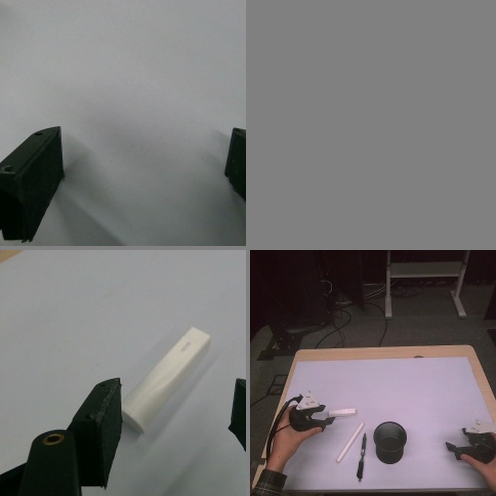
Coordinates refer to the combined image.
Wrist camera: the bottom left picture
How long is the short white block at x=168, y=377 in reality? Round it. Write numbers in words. Nine centimetres.
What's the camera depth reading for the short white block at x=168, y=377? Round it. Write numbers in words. Seventeen centimetres.
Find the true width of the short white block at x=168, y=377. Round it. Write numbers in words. Two centimetres.
